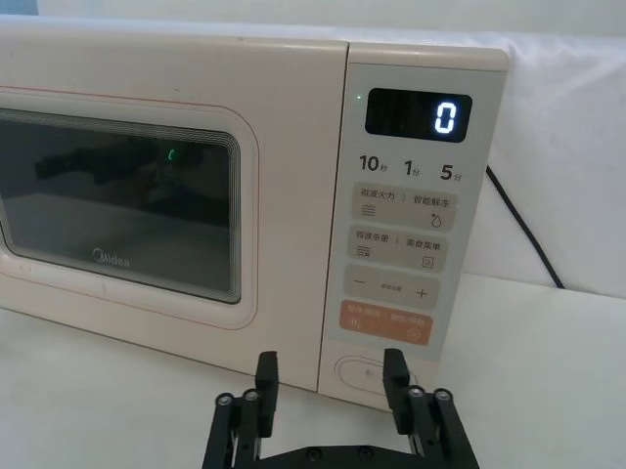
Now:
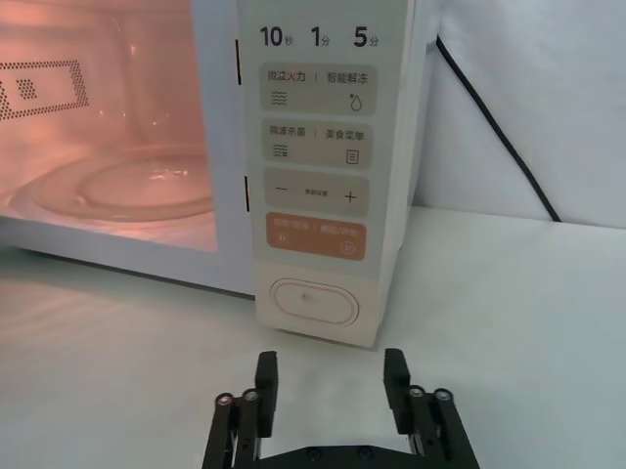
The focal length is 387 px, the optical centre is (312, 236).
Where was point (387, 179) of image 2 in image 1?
[457, 282]
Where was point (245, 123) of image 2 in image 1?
[333, 226]
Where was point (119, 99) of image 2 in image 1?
hidden
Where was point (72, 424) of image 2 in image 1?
out of view
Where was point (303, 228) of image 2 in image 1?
[375, 315]
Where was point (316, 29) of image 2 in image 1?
[409, 162]
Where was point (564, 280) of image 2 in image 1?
[577, 350]
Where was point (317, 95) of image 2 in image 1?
[403, 211]
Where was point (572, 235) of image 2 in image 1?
[577, 303]
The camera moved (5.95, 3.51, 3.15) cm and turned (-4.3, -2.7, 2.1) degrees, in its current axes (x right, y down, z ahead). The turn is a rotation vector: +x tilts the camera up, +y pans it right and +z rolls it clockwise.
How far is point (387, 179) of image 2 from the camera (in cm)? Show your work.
Same point in image 1: (457, 282)
Lens distortion: small
With the camera's turn undone = (457, 282) rotated by (4.3, 2.7, -2.1) degrees = (478, 248)
Parallax in x = 478 − 387 = 91 px
Pixels from centre = 478 − 312 = 166 px
Depth = (focal length × move right − pixels from centre × move ahead) ÷ parallax = (387 × 5.95 − 166 × 3.15) ÷ 91 = (2302.65 − 522.9) ÷ 91 = 1779.75 ÷ 91 = 19.6 cm
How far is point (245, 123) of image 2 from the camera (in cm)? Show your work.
Same point in image 1: (333, 226)
Lens distortion: small
With the camera's turn undone = (333, 226) rotated by (4.3, 2.7, -2.1) degrees = (351, 196)
Parallax in x = 351 − 245 = 106 px
Pixels from centre = 351 − 312 = 39 px
Depth = (focal length × move right − pixels from centre × move ahead) ÷ parallax = (387 × 5.95 − 39 × 3.15) ÷ 106 = (2302.65 − 122.85) ÷ 106 = 2179.8 ÷ 106 = 20.6 cm
